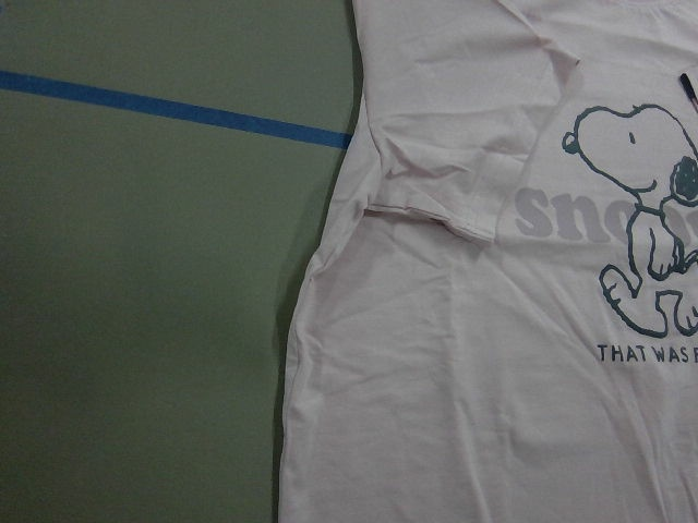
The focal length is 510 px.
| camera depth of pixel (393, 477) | 265 mm |
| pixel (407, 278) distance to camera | 291 mm |
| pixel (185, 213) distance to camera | 268 mm |
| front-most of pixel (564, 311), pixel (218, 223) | pixel (218, 223) |
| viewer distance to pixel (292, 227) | 282 mm |
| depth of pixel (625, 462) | 301 mm |
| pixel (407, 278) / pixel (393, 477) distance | 107 mm |
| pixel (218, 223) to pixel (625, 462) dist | 274 mm |
